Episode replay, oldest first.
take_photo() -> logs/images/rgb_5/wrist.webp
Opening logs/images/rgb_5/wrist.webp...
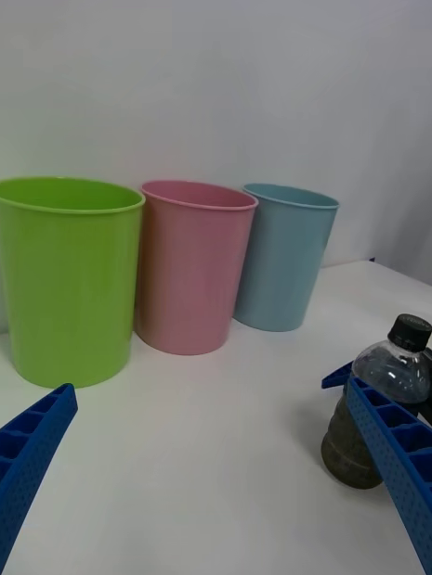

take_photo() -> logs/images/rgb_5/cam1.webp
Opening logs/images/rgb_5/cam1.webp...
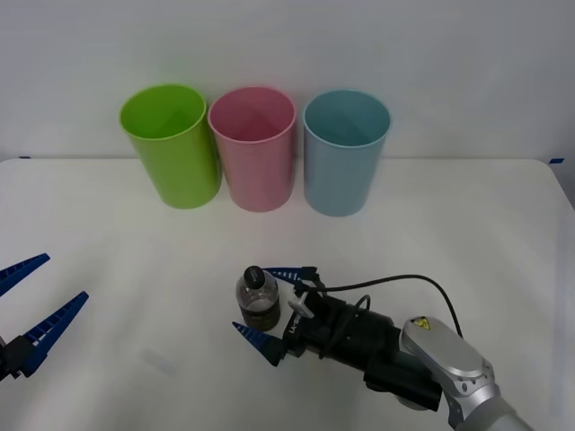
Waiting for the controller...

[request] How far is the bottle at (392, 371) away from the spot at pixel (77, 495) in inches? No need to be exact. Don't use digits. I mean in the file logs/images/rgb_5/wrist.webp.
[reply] Eleven inches.
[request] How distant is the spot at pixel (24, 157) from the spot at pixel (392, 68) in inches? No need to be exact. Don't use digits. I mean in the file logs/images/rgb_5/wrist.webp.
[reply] Thirty inches.
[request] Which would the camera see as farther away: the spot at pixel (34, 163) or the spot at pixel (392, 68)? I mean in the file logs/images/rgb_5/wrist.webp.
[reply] The spot at pixel (392, 68).
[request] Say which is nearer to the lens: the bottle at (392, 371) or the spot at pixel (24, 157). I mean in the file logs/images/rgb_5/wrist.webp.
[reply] The bottle at (392, 371).
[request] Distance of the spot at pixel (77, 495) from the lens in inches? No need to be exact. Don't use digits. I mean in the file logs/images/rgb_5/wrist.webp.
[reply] Twelve inches.
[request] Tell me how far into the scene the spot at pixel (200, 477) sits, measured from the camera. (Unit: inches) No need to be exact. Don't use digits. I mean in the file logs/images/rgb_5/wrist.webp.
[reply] Thirteen inches.
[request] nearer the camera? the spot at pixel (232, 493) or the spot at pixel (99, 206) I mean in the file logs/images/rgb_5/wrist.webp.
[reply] The spot at pixel (232, 493).
